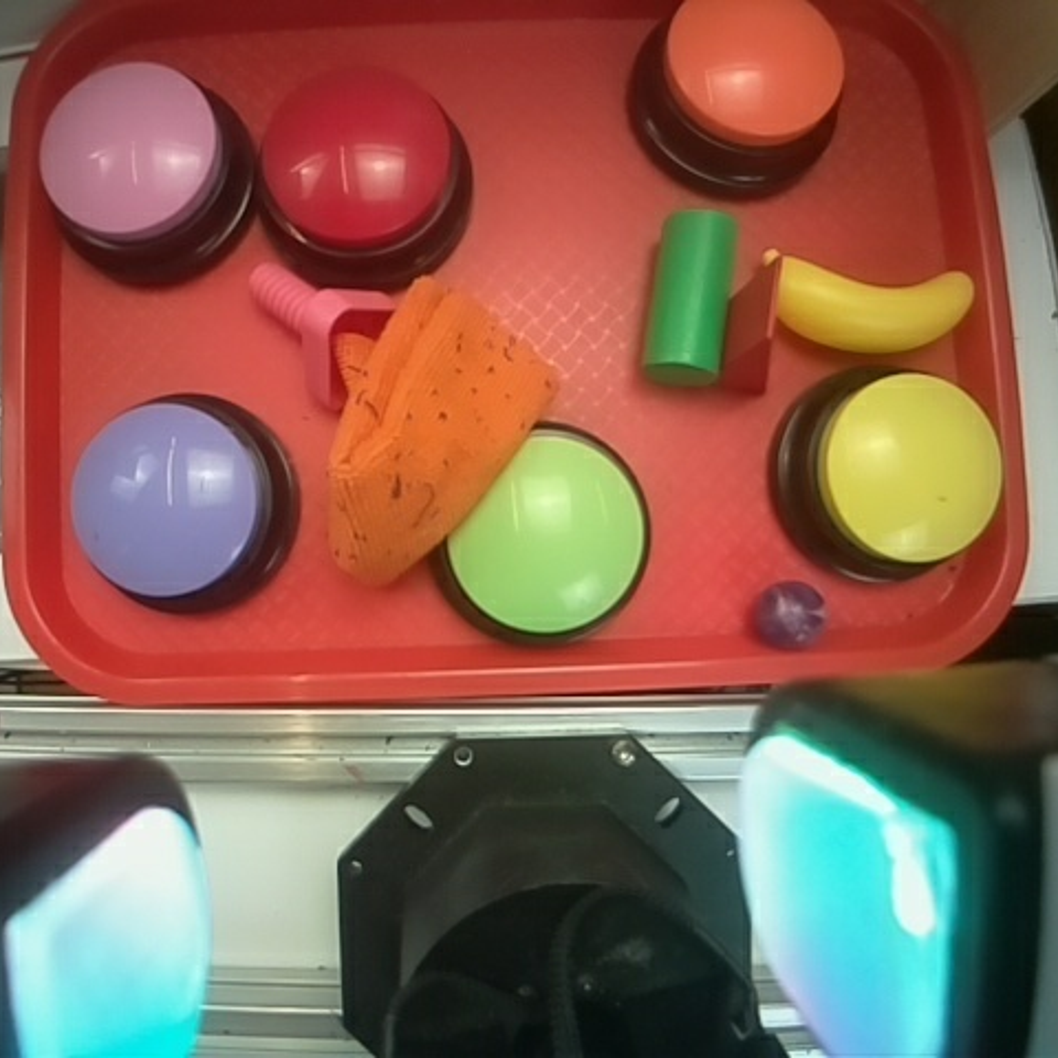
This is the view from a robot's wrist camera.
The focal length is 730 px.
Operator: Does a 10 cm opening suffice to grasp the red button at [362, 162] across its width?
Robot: yes
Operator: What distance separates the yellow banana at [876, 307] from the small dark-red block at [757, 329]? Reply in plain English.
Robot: The estimated distance from the small dark-red block at [757, 329] to the yellow banana at [876, 307] is 6.0 cm.
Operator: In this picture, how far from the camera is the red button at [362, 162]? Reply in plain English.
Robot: The distance between the lens and the red button at [362, 162] is 26.2 cm.
